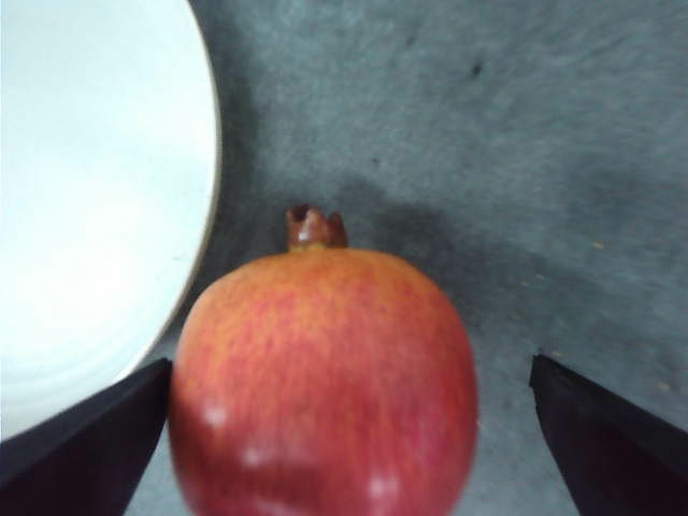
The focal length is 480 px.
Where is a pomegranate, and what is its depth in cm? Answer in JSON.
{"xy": [323, 376], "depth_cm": 9.2}
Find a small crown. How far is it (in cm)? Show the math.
Position in the image: (315, 228)
Edges: (287, 227), (343, 225)
Size in pixels = √((343 − 287)² + (227 − 225)²) = 56 px
Actual size ≈ 1.4 cm
Distance from the camera = focal length × actual size ÷ size in pixels = 480 × 1.4 ÷ 56 = 12.0 cm
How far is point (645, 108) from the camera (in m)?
0.148
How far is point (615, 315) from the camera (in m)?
0.149
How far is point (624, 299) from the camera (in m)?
0.148
